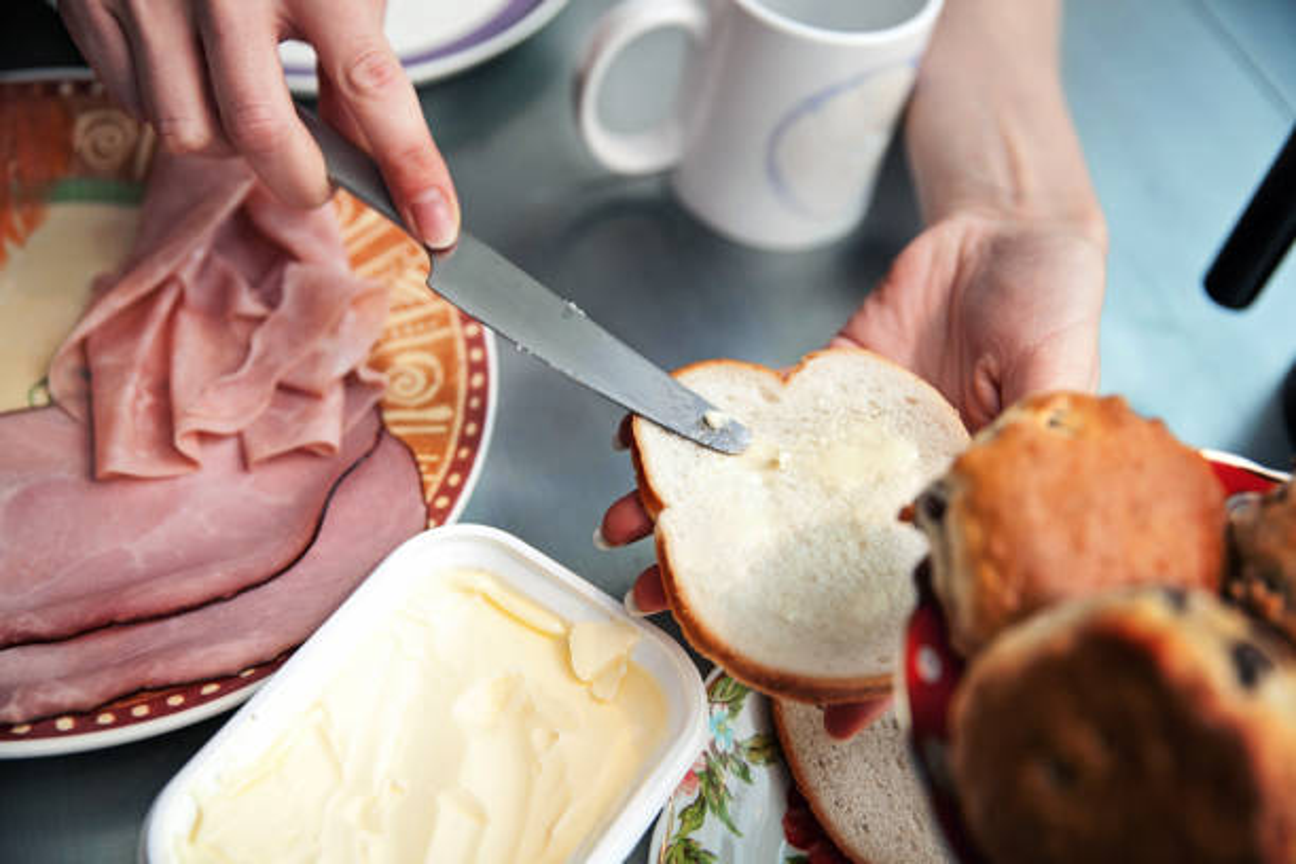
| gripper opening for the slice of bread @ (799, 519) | 10.0 cm |
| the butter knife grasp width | 1.9 cm |
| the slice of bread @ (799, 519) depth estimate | 36.2 cm |
